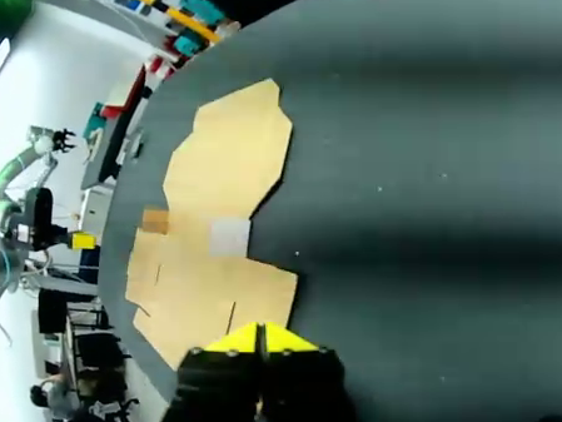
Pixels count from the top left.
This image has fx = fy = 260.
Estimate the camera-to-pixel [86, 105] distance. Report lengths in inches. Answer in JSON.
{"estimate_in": 92.7}
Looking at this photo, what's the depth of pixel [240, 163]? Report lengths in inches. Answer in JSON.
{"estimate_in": 11.8}
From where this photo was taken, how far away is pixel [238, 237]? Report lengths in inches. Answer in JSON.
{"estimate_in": 10.6}
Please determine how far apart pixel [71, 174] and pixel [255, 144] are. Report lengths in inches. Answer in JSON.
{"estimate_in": 124.7}
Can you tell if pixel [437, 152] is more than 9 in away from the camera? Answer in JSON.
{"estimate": false}
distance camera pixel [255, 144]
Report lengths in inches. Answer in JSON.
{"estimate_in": 11.5}
